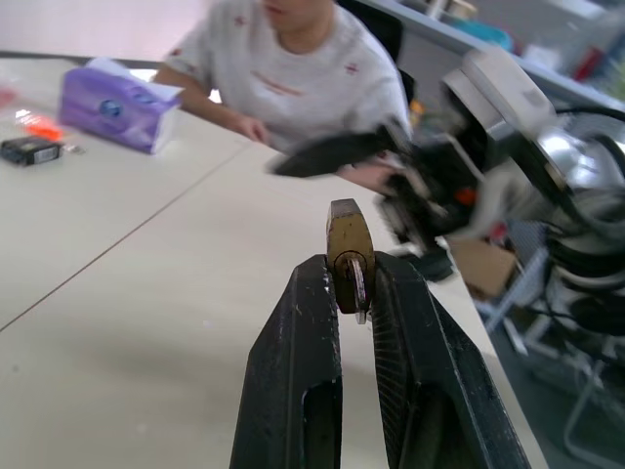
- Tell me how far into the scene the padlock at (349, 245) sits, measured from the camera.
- Maybe 3.8 inches.
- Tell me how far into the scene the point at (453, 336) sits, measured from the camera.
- Maybe 2.7 inches.
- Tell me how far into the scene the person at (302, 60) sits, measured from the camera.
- Maybe 30.7 inches.
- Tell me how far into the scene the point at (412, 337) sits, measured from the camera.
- Maybe 2.6 inches.
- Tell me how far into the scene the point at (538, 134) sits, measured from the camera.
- Maybe 6.8 inches.
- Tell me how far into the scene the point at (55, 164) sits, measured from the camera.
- Maybe 14.6 inches.
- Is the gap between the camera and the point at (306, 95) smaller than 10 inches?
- No
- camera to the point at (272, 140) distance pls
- Roughly 33.4 inches.
